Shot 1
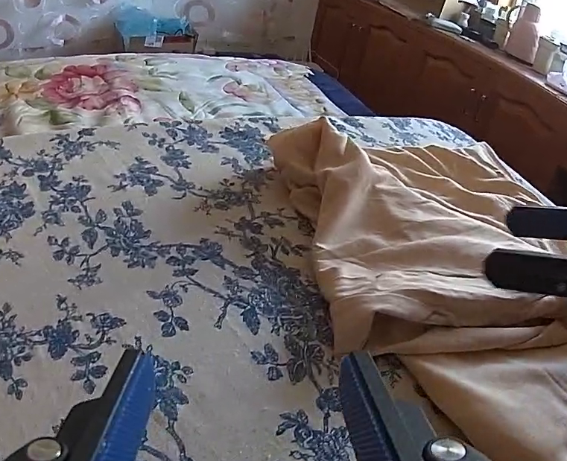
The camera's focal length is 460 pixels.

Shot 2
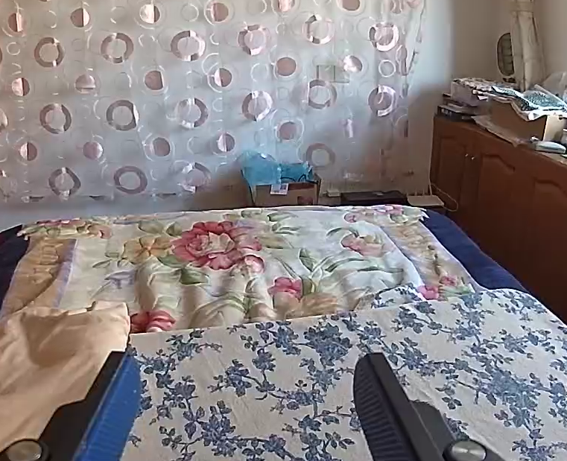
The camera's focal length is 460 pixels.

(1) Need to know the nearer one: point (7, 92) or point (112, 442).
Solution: point (112, 442)
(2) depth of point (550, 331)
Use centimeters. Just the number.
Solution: 50.4
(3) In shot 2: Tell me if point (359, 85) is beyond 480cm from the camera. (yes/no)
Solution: no
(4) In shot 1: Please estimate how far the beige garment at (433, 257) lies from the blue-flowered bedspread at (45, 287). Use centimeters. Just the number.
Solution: 24.3
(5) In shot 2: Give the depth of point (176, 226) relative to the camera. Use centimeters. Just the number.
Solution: 143.8
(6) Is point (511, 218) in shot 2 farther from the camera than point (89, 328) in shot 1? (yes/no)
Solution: yes
